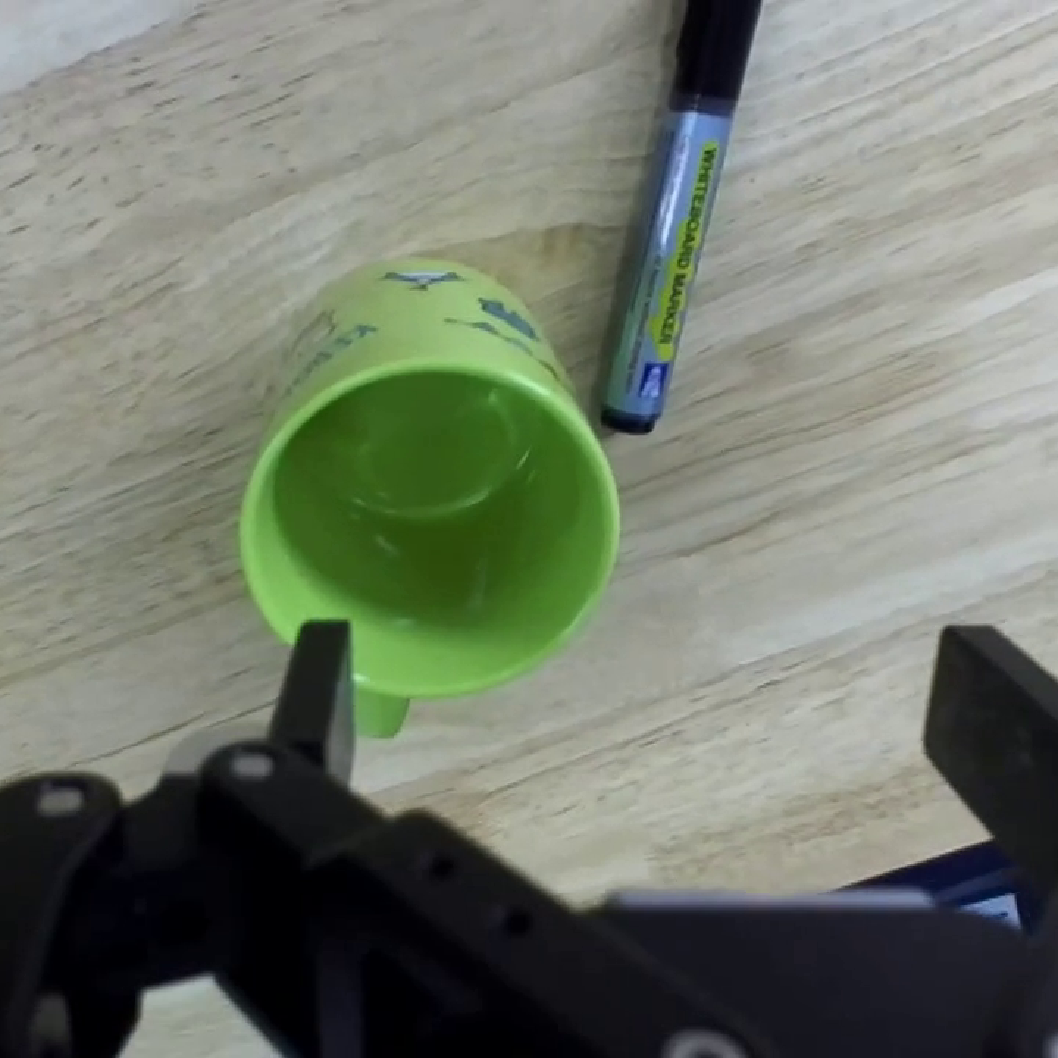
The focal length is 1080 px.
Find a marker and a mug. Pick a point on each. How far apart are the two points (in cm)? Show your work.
Marker: pixel (666, 291), depth ≈ 29.6 cm
Mug: pixel (431, 494), depth ≈ 32.9 cm
Gap across the image ≈ 8.5 cm
Depth gap = 32.9 − 29.6 = 3.3 cm
Distance = √(gap across the image² + depth gap²) = √(8.5² + 3.3²) = 9.1 cm
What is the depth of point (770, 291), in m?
0.317
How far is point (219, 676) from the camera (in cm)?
36.9
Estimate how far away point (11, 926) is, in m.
0.090
